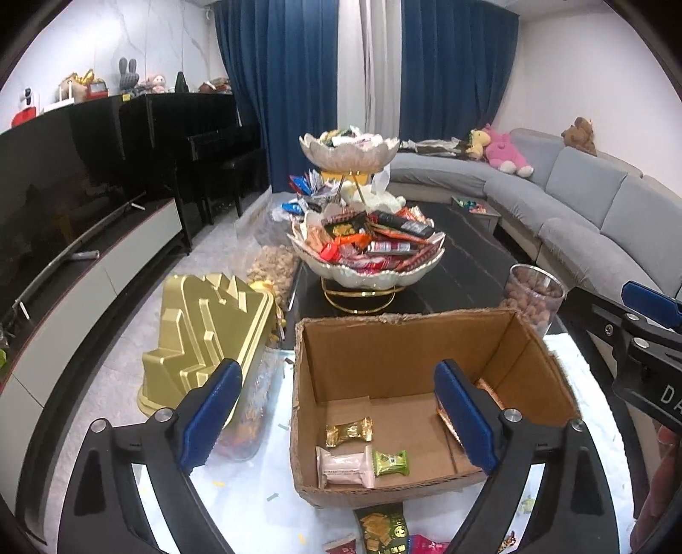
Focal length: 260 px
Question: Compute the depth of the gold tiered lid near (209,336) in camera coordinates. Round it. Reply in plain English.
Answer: It's roughly 0.23 meters from the lens.

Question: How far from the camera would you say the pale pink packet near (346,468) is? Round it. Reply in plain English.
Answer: Estimated at 0.22 meters.

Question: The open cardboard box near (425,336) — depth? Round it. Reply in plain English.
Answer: It's 0.25 meters away.

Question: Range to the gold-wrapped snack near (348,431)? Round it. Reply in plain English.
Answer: Around 0.27 meters.

